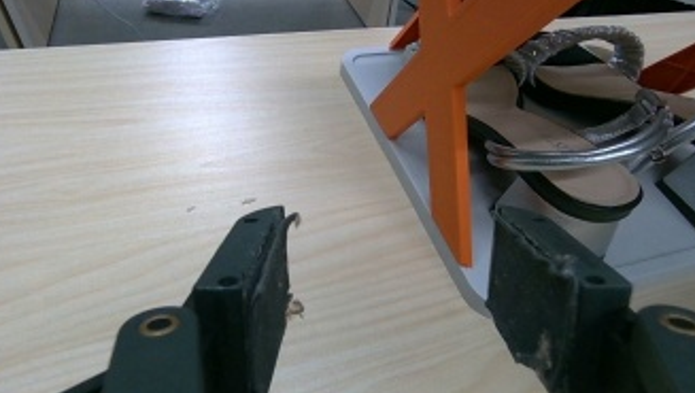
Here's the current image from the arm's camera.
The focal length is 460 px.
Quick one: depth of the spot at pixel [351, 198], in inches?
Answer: 11.1 inches
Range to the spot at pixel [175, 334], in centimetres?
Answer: 6.6 centimetres
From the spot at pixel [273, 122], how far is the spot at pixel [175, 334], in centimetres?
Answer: 27.3 centimetres
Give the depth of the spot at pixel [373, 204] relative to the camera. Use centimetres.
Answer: 28.1 centimetres
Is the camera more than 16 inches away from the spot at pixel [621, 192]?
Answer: No
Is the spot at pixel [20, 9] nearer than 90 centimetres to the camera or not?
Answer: No
